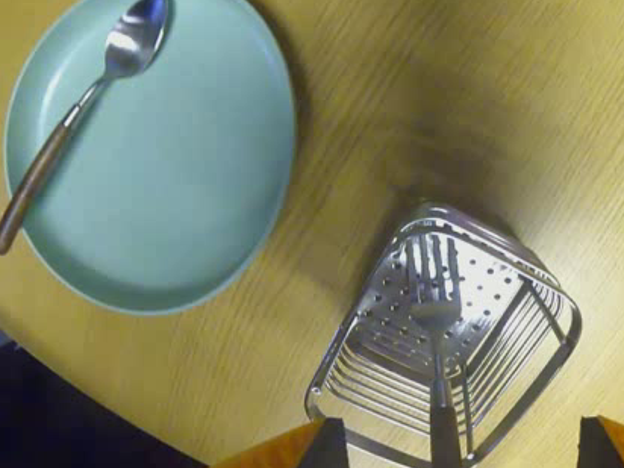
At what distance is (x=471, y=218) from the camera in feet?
0.755

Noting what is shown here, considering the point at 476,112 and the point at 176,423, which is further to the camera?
the point at 176,423

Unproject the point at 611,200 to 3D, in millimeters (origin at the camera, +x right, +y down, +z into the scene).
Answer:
(154, -21, 225)

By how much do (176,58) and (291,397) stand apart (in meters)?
0.237

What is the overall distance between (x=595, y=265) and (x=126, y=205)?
10.87 inches

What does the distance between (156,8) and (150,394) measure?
0.919ft

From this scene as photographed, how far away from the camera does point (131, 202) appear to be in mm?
293

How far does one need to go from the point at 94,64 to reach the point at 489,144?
9.77 inches

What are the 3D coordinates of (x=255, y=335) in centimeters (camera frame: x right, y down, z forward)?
(-3.6, 6.7, 28.8)

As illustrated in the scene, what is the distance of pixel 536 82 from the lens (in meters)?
0.226

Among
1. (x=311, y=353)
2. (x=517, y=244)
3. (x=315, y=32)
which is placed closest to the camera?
(x=517, y=244)

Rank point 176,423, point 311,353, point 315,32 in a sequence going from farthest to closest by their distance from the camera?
point 176,423
point 311,353
point 315,32

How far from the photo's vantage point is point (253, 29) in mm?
250

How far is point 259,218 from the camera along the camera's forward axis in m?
0.256

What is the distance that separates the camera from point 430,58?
9.38 inches

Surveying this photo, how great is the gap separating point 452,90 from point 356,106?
5.1cm

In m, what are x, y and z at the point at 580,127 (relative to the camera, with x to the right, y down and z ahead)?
(0.135, -0.065, 0.223)

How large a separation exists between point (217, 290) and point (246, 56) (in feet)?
0.459

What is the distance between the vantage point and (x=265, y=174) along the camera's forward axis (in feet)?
0.844

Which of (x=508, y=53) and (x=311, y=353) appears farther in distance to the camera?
(x=311, y=353)

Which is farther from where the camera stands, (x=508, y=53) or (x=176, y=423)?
(x=176, y=423)

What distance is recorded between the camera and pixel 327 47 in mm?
252

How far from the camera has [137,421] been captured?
33.4 cm
